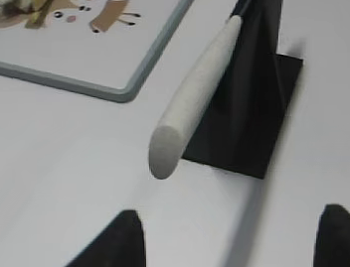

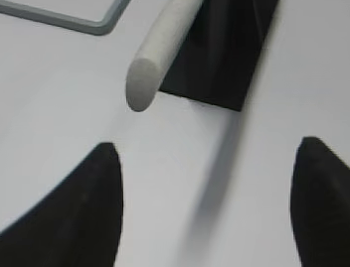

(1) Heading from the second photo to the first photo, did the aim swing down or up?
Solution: up
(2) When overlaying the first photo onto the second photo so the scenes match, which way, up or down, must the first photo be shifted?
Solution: up
